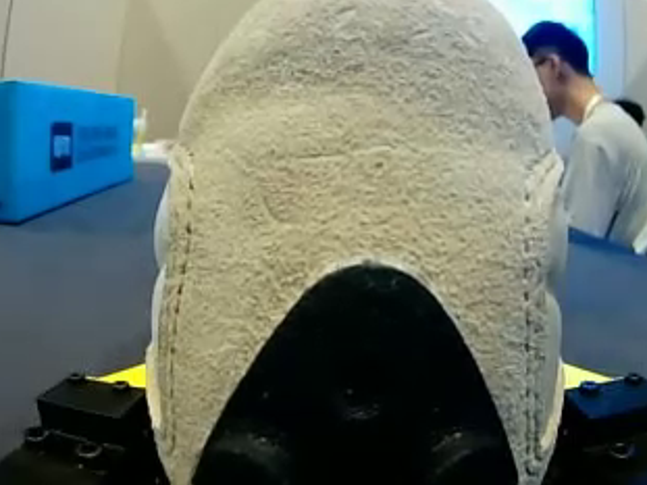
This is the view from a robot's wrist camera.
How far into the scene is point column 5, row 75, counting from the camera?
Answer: 185.9 centimetres from the camera.
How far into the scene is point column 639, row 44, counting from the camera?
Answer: 192.5 centimetres from the camera.
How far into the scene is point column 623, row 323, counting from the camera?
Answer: 22.4 centimetres from the camera.
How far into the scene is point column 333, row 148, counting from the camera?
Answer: 6.3 centimetres from the camera.
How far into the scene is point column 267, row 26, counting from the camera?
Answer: 6.7 centimetres from the camera.
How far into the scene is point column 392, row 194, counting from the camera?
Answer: 6.2 centimetres from the camera.
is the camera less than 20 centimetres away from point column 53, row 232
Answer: nope
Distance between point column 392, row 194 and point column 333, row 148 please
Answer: Around 1.1 centimetres, point to point.
